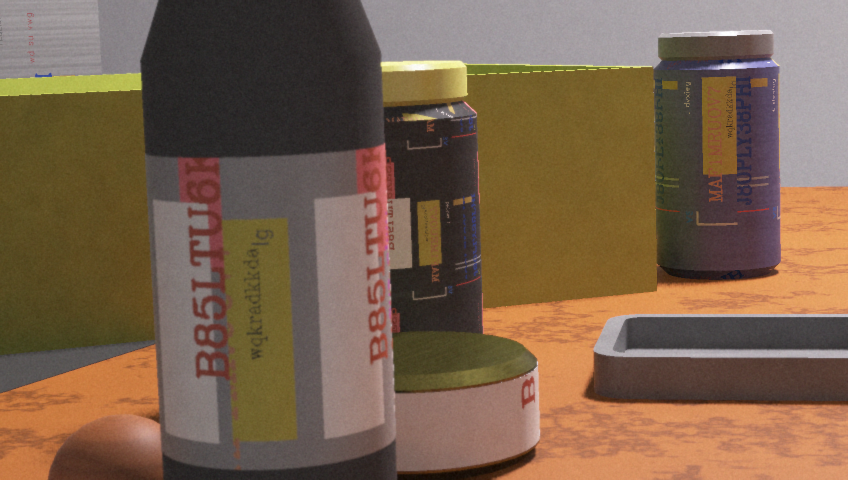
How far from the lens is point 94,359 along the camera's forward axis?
2.474ft

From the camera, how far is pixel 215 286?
0.395 m

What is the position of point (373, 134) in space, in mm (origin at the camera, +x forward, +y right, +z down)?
(407, -12, -26)

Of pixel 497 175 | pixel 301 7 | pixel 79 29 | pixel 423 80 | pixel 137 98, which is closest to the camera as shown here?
pixel 301 7

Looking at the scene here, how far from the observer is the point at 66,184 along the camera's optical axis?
77.5cm

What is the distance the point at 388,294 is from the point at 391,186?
18.8 cm

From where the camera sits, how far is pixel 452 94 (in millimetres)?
621

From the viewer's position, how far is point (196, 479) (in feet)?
1.330

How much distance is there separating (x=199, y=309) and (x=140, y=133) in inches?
15.79

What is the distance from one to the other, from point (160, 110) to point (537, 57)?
291.6cm

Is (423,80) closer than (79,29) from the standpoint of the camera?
Yes

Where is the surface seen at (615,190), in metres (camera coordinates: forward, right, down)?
(0.878, 0.101, -0.026)

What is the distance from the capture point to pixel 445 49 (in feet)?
11.165

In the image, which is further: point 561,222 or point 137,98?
point 561,222

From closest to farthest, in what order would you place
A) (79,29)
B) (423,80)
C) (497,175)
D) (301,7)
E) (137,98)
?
1. (301,7)
2. (423,80)
3. (137,98)
4. (497,175)
5. (79,29)

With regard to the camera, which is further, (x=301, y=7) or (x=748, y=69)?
(x=748, y=69)

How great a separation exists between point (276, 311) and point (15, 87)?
0.801 metres

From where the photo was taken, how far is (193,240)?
396 mm

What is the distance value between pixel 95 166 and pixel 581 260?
0.259 meters

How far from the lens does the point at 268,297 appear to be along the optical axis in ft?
1.290

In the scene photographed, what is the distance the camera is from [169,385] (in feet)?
1.342

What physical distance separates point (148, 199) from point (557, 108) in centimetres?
47.3

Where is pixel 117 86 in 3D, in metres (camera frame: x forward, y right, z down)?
(1.171, -0.216, -0.108)
